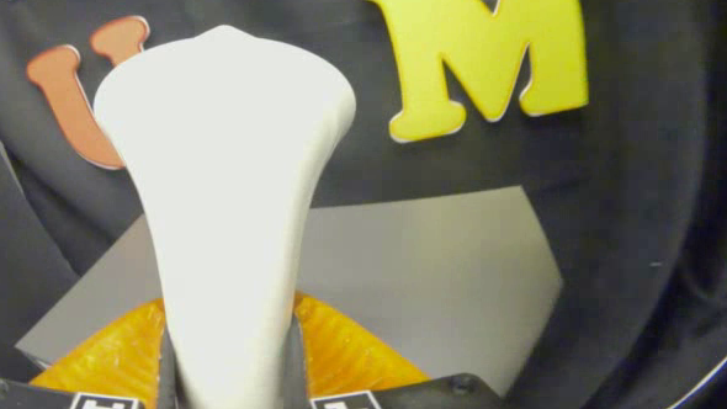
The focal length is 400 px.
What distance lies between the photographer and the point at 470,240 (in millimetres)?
382

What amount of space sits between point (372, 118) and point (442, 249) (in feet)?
0.952

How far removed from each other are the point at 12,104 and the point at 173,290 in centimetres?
78.0

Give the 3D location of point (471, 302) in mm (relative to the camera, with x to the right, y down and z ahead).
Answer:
(94, 94, 313)

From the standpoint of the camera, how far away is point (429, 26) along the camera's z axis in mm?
481

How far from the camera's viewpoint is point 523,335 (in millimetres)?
283

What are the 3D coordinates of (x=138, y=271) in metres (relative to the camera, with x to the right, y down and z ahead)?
(-0.242, 0.097, 0.390)

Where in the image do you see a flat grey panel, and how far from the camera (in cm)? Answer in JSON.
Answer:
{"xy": [422, 279], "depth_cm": 34.0}

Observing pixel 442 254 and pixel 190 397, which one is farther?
pixel 442 254

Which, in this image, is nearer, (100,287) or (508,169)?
(100,287)

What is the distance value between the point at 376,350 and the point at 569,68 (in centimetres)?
55.7

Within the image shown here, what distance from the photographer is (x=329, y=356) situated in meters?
0.107

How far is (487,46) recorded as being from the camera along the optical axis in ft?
1.617

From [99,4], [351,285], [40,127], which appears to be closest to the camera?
[351,285]

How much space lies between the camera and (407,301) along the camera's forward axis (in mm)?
320

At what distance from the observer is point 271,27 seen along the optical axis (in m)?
0.498

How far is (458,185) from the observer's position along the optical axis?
643 mm

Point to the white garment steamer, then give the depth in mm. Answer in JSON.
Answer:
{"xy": [226, 205], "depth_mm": 113}

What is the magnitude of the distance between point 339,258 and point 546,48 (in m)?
0.429
